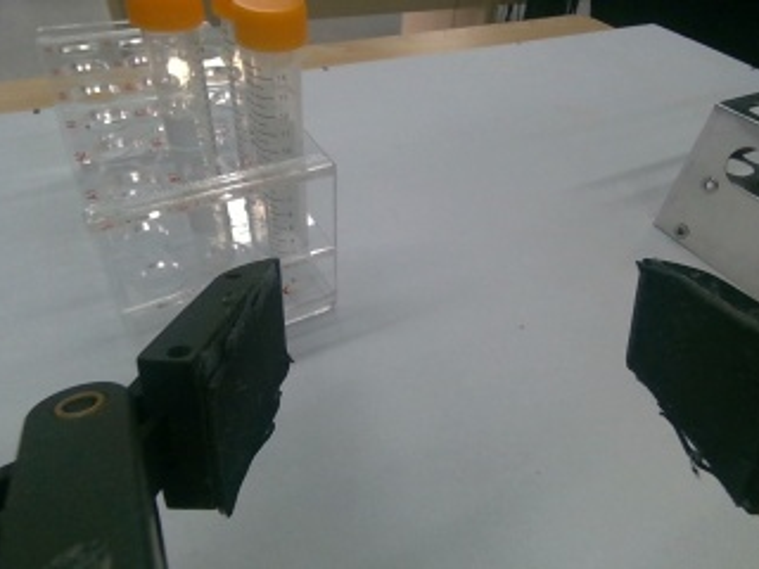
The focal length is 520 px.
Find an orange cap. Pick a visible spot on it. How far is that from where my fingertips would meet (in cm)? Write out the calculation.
Where the fingertips would meet: at (450, 293), depth ≈ 11.2 cm
Orange cap: at (264, 27), depth ≈ 14.2 cm
Ahead = object depth − fingertip depth = 14.2 − 11.2 = 3.0 cm
Right of the fingertips ≈ -4.9 cm
Down from the fingertips ≈ -7.3 cm
Straight-line distance = √(ahead² + right² + down²) = √(3.0² + (-4.9)² + (-7.3)²) = 9.3 cm
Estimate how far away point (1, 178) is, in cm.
27.2
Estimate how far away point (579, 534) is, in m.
0.166
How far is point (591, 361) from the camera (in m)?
0.218
